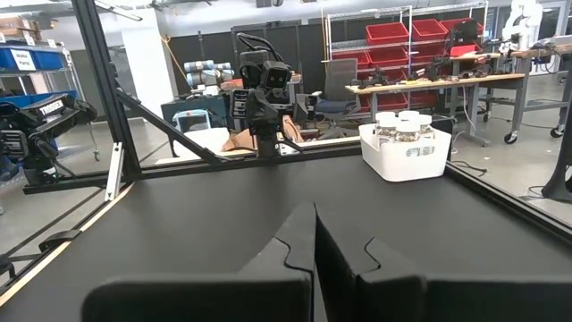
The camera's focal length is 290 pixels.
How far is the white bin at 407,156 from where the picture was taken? 22.0 inches
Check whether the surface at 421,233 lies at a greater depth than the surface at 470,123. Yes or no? no
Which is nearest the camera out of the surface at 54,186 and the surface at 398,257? the surface at 398,257
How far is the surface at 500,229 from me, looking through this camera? 15.9 inches
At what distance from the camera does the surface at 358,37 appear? 163.9 inches
